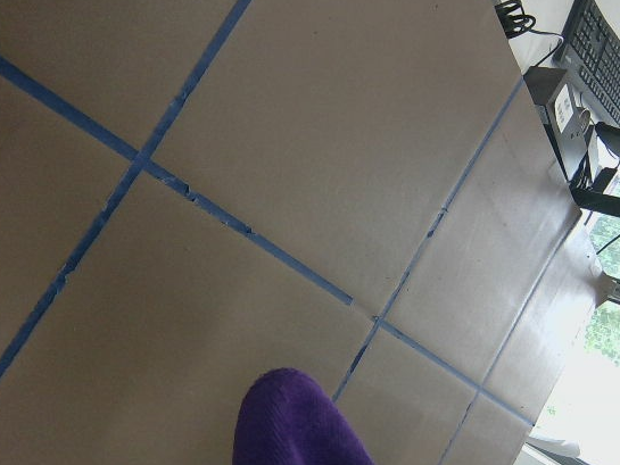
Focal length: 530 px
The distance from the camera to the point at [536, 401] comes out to 121 centimeters.
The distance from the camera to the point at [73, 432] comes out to 45 centimeters.
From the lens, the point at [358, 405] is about 72 centimeters away.
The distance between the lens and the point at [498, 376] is 102 centimeters.
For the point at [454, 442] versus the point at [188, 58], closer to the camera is the point at [188, 58].
